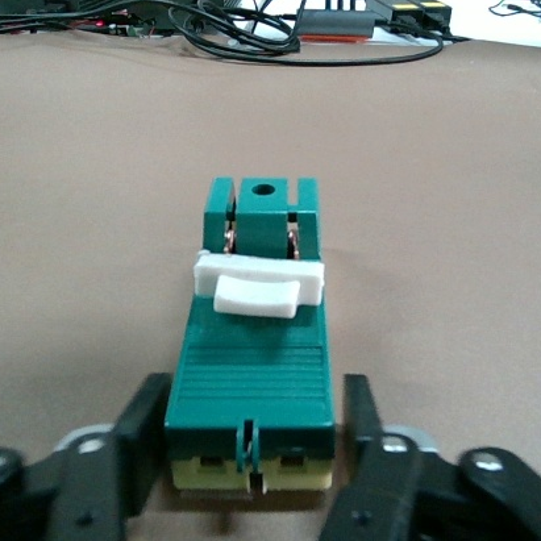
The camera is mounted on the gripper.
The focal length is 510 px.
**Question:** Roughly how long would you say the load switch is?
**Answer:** 10.8 centimetres

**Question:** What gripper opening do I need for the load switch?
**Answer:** 4.2 centimetres

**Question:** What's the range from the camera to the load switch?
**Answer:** 14.4 centimetres

